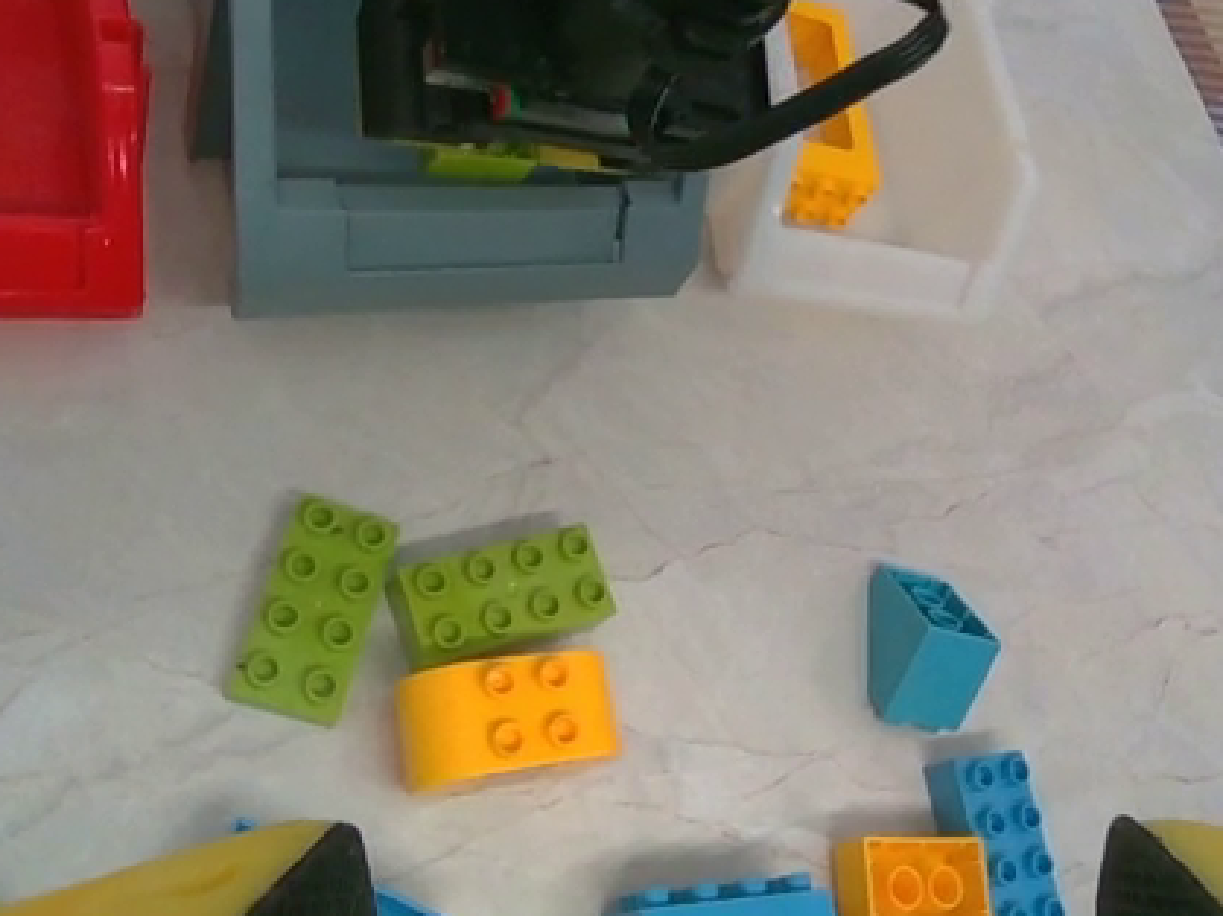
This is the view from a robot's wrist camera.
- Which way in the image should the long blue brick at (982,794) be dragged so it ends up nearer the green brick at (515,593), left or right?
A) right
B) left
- B) left
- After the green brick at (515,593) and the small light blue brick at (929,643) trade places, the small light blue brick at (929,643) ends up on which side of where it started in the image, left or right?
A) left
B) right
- A) left
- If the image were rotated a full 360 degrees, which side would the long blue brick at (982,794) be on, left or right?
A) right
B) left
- A) right
